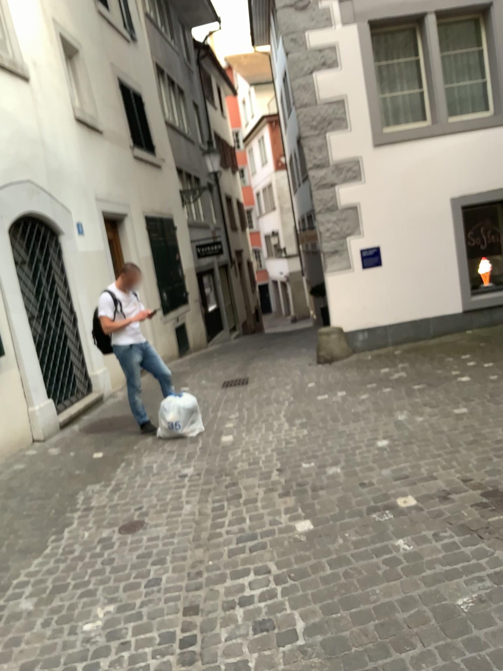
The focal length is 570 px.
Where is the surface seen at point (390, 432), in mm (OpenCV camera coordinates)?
(1038, 744, 4262)

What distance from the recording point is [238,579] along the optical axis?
2736mm

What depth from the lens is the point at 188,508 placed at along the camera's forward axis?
12.0ft

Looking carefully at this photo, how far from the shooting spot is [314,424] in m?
4.86

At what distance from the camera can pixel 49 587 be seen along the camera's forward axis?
2965 mm

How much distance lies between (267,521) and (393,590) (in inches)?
39.2

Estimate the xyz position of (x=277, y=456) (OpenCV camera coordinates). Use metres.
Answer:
(0.19, 0.93, 4.28)

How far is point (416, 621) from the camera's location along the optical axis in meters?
2.18

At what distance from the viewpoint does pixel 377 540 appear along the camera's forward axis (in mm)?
2799

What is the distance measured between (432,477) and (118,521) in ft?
6.49

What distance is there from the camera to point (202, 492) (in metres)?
3.88

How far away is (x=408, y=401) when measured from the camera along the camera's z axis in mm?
4953

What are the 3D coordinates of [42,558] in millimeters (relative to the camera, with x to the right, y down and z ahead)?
(-1224, 1305, 3291)

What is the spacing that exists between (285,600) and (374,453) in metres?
1.61

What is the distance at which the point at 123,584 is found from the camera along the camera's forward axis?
114 inches
